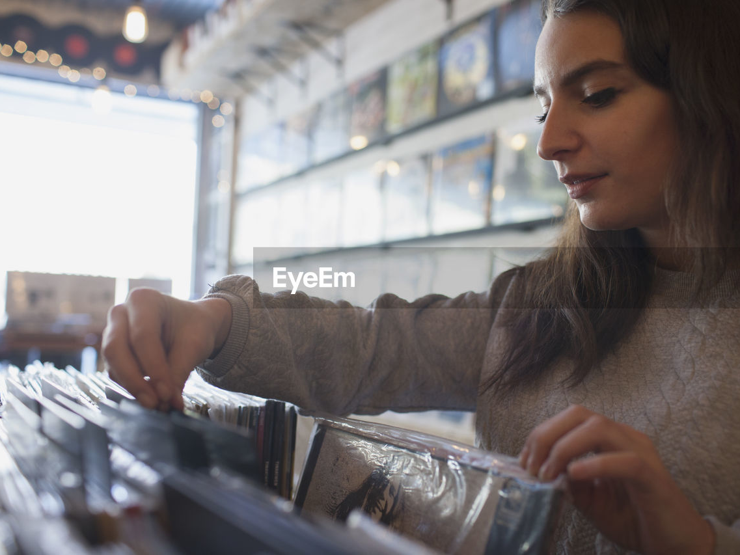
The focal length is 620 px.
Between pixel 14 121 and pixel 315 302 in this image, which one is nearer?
pixel 315 302

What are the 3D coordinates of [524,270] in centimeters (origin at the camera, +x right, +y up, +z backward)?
(25, 1, -102)

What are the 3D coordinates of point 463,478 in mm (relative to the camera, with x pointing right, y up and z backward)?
(81, -173, -535)

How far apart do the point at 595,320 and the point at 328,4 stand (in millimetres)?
3002

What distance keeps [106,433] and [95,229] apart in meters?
5.14

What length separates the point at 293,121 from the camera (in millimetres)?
4199

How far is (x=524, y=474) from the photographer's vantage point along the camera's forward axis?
490 millimetres

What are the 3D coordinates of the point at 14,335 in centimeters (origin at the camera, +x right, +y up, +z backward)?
(-199, -32, -352)

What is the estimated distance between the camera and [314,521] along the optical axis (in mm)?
353

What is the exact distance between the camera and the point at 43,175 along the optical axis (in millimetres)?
4964

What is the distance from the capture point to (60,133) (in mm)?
5029

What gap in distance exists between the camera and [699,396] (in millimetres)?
715

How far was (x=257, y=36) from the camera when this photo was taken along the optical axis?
12.5 feet

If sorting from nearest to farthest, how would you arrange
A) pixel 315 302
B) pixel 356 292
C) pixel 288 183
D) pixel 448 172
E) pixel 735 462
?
pixel 735 462
pixel 315 302
pixel 448 172
pixel 356 292
pixel 288 183

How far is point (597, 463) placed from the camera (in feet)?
1.57

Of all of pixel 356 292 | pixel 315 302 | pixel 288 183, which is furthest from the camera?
pixel 288 183

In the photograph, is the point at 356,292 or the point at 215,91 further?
the point at 215,91

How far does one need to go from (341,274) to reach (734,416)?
2.75 meters

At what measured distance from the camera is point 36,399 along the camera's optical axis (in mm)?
549

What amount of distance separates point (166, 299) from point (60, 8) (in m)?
5.18

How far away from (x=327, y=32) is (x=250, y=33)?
465 millimetres

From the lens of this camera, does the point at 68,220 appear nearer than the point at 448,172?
No

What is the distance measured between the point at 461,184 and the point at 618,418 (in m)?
1.94
